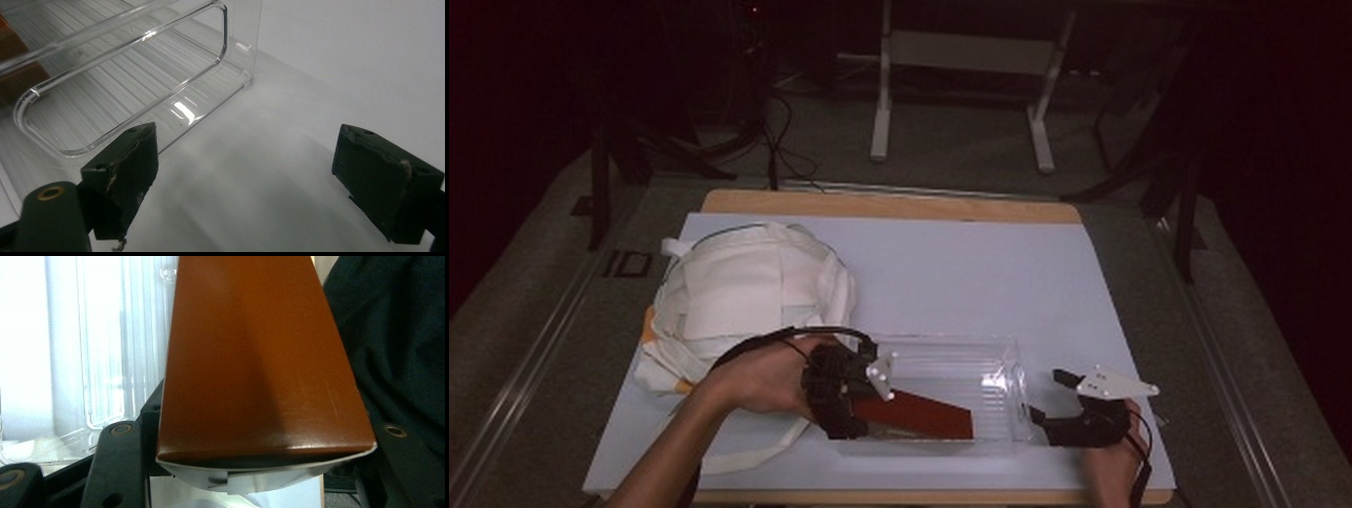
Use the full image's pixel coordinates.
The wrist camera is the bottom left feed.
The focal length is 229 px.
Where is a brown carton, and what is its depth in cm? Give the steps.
Pixel: (252, 361)
Edges: (166, 375), (352, 375)
Size in pixels = 352 - 166 = 186 px
Physical size ≈ 6.0 cm
Depth = focal length · physical size / size in pixels = 229 · 6.0 / 186 = 7.4 cm
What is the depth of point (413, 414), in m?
0.25
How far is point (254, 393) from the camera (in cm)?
7.0
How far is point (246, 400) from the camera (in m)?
0.07
